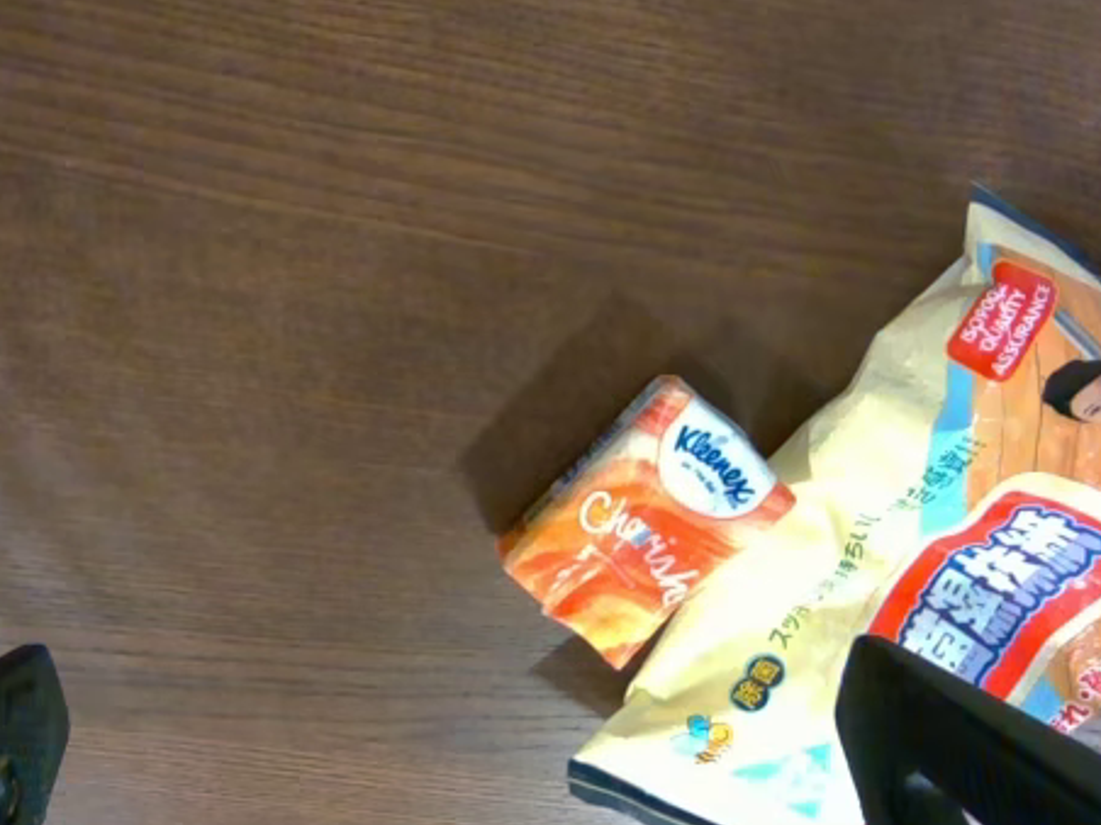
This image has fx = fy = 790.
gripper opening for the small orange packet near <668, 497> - 1.9 in
